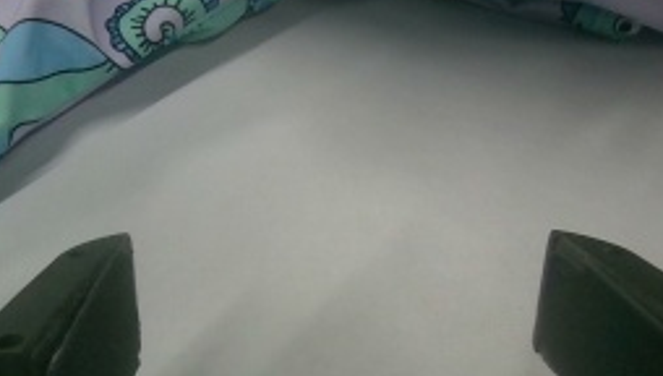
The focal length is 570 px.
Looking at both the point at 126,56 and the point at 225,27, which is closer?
the point at 126,56

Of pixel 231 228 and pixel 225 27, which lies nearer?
pixel 231 228

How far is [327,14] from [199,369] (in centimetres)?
13.8

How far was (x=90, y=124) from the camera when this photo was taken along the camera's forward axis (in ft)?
0.524

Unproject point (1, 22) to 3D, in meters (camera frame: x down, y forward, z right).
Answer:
(-0.052, 0.171, -0.103)

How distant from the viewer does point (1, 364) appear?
0.057 meters

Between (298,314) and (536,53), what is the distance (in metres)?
0.136

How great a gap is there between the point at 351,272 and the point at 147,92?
0.084m

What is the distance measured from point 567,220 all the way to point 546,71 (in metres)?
0.066

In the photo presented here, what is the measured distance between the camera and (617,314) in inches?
3.11

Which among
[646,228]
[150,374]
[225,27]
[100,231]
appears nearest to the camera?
[150,374]

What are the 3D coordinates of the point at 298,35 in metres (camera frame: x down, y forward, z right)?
(-0.052, 0.199, -0.012)

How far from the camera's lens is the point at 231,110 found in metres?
0.172

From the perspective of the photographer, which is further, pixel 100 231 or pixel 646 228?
pixel 646 228

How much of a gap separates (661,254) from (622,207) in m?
0.016

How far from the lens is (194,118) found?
167mm

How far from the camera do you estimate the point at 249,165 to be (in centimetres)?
15.9

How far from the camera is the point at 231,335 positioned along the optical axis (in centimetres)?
12.6

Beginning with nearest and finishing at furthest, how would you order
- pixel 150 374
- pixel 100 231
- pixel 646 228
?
pixel 150 374 < pixel 100 231 < pixel 646 228

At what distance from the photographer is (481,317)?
5.45 inches

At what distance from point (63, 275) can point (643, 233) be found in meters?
0.152

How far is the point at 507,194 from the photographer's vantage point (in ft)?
0.542

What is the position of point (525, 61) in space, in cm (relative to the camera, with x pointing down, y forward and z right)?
(-4.4, 20.7, 6.7)
